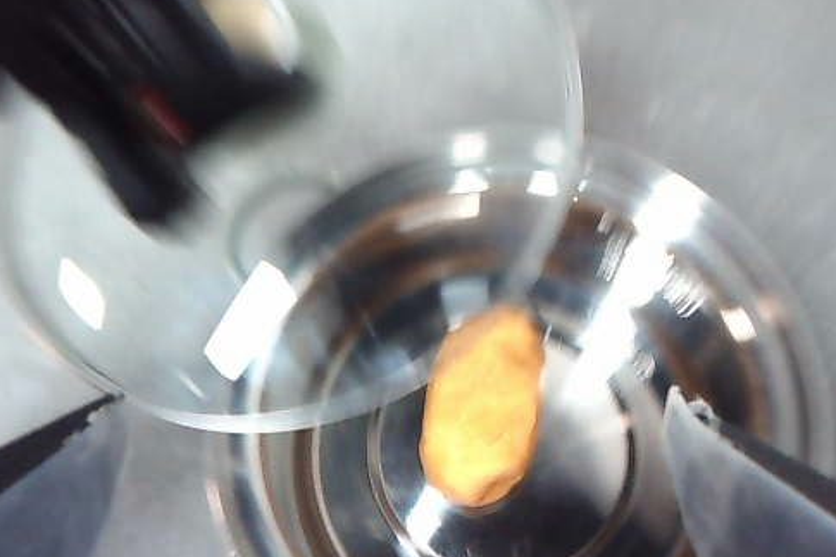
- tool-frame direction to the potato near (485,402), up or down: down
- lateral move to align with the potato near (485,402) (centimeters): right by 3.1
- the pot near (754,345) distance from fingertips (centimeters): 22.4
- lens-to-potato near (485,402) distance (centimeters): 33.0
